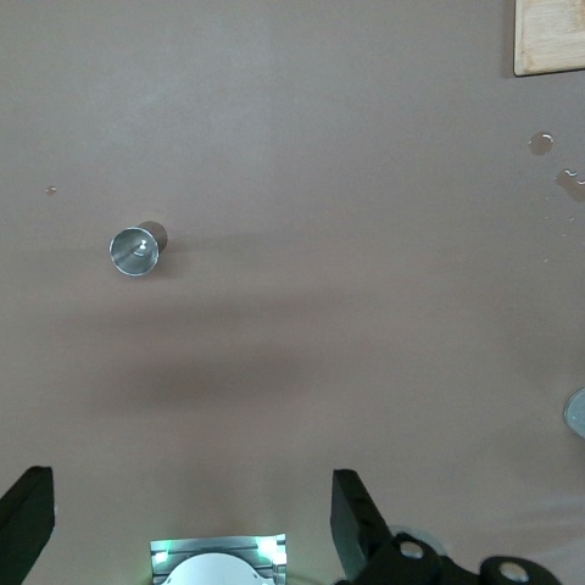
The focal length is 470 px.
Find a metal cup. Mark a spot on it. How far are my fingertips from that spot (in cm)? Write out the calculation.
Where the fingertips would meet: at (195, 475), depth ≈ 16.4 cm
Metal cup: at (135, 249), depth ≈ 55.5 cm
Ahead = object depth - fingertip depth = 55.5 - 16.4 = 39.1 cm
Right of the fingertips ≈ -9.5 cm
Down from the fingertips ≈ -11.9 cm
Distance = sqrt(ahead^2 + right^2 + down^2) = sqrt(39.1^2 + (-9.5)^2 + (-11.9)^2) = 42.0 cm
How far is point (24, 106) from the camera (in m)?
0.53
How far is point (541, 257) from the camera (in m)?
0.60
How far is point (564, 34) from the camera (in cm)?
51.7
